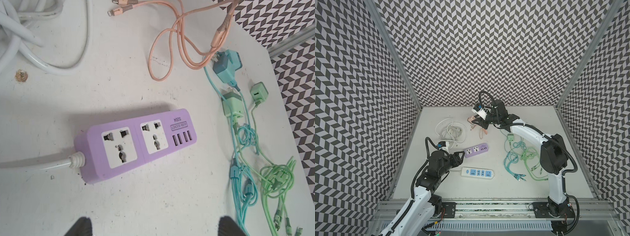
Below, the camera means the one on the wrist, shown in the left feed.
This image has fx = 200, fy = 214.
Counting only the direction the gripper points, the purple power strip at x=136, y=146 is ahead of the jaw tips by 12 centimetres.
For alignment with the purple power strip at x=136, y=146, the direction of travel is left.
